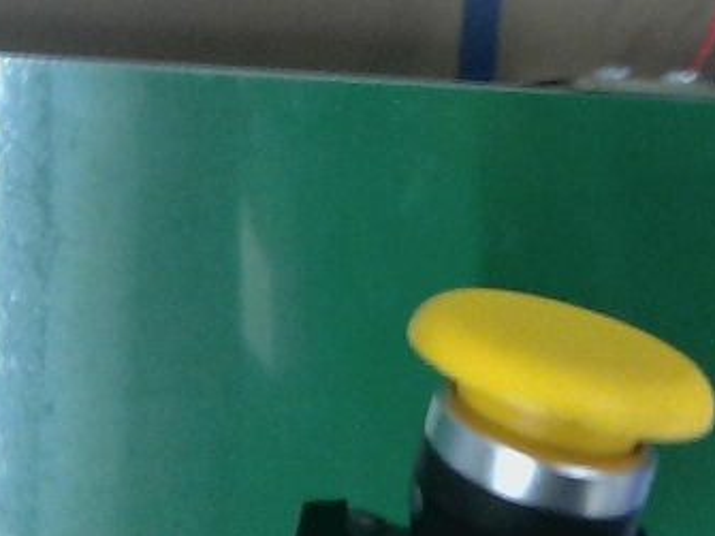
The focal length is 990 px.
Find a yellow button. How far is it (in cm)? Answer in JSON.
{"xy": [564, 383], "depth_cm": 12.8}
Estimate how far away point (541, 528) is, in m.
0.12
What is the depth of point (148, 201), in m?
0.20
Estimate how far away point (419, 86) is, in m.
0.20
